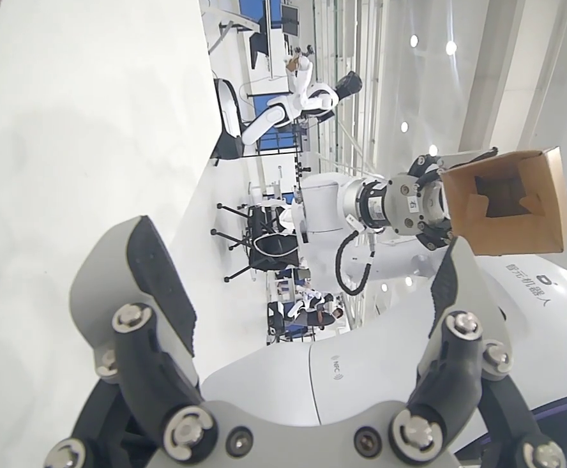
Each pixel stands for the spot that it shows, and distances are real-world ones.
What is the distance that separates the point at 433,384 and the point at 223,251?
10.555 feet

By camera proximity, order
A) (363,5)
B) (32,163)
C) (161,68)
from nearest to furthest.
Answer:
(32,163) < (161,68) < (363,5)

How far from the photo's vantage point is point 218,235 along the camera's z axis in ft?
10.081

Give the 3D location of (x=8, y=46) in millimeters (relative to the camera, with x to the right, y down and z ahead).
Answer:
(-149, -101, 161)

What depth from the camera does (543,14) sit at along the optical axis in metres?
3.432

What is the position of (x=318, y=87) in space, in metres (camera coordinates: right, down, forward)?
(0.298, -1.265, 2.569)

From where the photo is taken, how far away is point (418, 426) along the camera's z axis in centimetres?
5.9

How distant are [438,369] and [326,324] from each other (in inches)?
218.56

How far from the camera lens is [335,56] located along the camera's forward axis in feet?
20.192

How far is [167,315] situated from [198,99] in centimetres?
54.1

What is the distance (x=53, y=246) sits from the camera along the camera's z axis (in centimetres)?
18.5

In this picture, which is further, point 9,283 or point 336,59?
point 336,59

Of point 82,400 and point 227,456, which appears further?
point 82,400

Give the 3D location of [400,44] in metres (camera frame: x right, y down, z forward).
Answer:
(2.306, -3.769, 5.727)

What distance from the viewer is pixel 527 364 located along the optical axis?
1.038 ft

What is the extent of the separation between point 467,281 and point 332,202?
35.7 centimetres

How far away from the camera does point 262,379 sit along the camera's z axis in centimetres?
45.6

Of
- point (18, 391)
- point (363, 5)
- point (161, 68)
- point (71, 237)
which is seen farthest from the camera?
point (363, 5)

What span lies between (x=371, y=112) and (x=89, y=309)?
7.219 meters

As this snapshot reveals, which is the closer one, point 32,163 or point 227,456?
point 227,456

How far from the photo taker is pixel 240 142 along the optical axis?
9.418ft

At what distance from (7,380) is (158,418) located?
13.4cm

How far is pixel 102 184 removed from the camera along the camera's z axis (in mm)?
241
